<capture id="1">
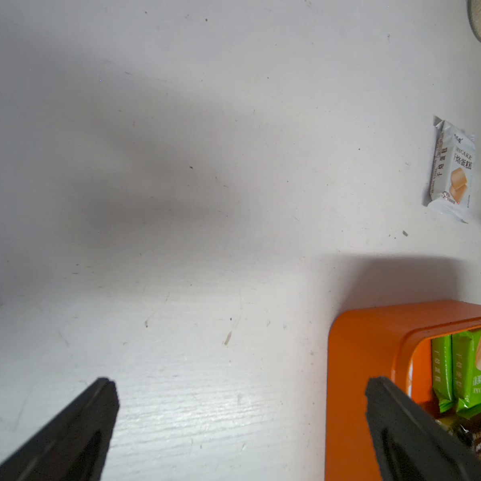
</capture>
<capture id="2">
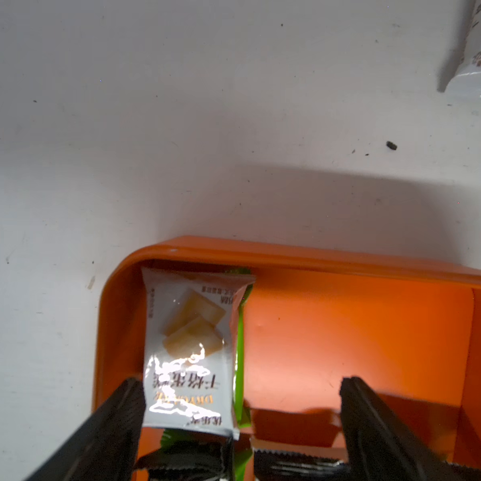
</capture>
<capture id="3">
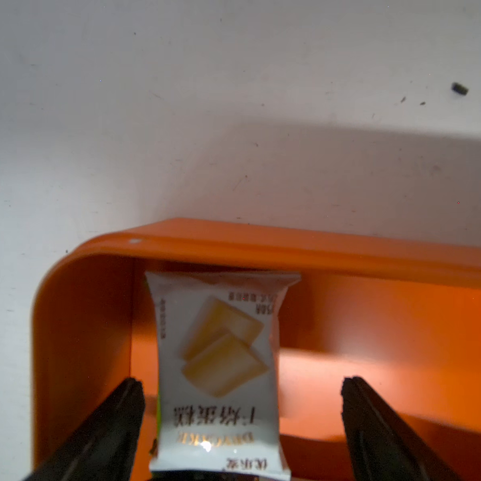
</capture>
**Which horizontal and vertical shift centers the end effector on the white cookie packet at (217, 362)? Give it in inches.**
0.4 left; 0.5 up

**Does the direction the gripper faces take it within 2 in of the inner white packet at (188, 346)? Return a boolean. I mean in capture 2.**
true

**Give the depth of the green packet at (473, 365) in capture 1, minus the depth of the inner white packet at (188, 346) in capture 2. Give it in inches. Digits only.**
4.3

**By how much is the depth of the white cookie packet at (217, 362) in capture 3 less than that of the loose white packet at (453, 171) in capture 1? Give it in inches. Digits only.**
6.6

